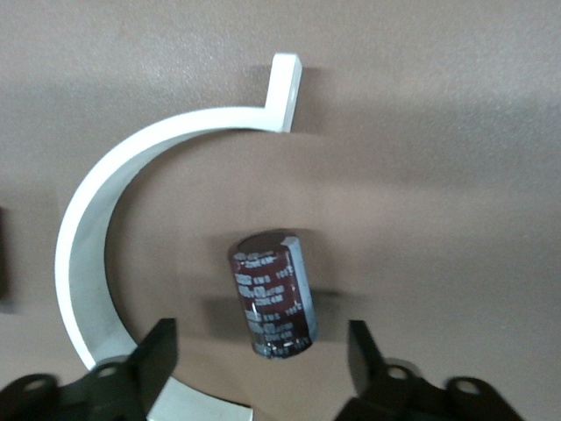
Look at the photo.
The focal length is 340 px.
Q1. If a pointer moved straight across the picture from left to right, would it pass the curved white plastic clip before the dark maroon cylindrical capacitor?
A1. Yes

Q2. If someone at the camera is told to take the leftmost of the two, which do they pick, the curved white plastic clip or the dark maroon cylindrical capacitor?
A2. The curved white plastic clip

